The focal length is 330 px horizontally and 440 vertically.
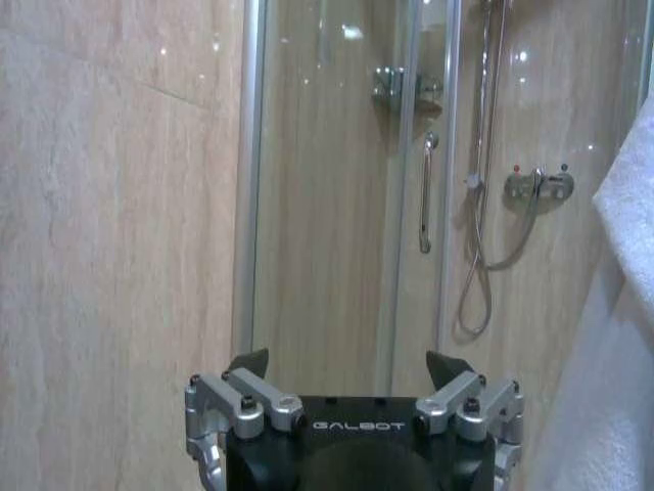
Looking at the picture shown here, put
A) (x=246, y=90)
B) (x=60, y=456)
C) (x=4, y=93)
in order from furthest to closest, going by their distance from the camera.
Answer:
(x=246, y=90) > (x=60, y=456) > (x=4, y=93)

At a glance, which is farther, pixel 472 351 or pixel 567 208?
pixel 472 351

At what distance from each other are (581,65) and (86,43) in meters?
1.403

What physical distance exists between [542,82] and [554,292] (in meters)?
0.563

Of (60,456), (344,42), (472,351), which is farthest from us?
(472,351)

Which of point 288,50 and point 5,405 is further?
point 288,50

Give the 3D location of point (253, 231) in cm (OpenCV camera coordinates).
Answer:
(-19.4, -2.9, 80.6)

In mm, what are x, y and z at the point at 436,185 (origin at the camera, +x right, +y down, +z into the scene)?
(188, -85, 605)

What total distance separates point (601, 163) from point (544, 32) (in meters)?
0.403

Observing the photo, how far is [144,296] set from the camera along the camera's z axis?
63.4cm

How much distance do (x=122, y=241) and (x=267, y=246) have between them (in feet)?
1.049

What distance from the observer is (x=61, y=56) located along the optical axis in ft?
1.650

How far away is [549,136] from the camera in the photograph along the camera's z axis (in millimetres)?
1179

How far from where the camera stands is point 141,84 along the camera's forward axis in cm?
60.0

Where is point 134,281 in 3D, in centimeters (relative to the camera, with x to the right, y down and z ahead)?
(-37.3, 4.8, 61.6)

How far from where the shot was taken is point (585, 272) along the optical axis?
1.118 metres

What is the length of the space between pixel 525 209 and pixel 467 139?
0.961 ft

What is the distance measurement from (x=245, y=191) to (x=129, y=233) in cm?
26.7

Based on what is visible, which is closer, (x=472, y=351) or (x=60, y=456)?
(x=60, y=456)

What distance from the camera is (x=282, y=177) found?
0.754 meters

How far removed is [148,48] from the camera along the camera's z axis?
60.6cm

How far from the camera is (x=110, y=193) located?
572 millimetres

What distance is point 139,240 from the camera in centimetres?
61.9
